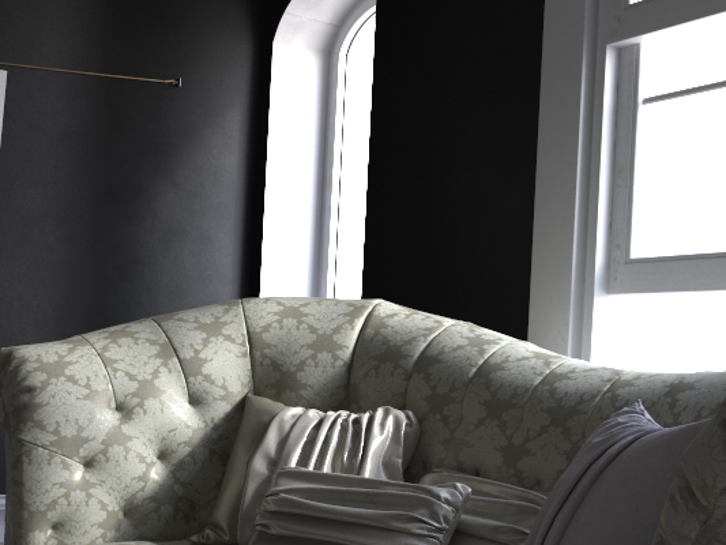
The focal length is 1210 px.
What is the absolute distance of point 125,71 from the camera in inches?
207

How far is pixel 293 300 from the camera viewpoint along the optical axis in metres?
3.57

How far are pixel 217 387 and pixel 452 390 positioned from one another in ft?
2.19

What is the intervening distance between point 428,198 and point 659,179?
1.12 metres

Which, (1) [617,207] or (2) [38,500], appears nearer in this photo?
(2) [38,500]

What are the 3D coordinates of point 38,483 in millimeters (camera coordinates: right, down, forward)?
(-841, 546, 3049)

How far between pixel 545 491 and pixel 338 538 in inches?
19.6

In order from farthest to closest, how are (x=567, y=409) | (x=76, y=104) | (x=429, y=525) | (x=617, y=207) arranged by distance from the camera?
(x=76, y=104)
(x=617, y=207)
(x=567, y=409)
(x=429, y=525)

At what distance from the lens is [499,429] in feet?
9.72

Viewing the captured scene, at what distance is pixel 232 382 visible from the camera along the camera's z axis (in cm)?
337

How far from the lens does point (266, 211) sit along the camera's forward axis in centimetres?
551

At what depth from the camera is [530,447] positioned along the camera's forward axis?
2861mm

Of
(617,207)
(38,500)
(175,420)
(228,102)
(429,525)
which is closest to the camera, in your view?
(429,525)

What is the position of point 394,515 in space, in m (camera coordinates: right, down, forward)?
(0.07, 0.53, 2.61)

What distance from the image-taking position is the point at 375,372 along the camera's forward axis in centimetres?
333

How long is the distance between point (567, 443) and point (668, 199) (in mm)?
1000

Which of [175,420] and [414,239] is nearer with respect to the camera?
[175,420]

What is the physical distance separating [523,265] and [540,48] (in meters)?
0.70

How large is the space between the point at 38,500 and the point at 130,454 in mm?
277

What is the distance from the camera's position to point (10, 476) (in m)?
3.10

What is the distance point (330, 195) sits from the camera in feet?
18.4

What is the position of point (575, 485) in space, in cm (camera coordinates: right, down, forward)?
(39, 40, 228)

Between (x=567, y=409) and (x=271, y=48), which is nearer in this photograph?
(x=567, y=409)
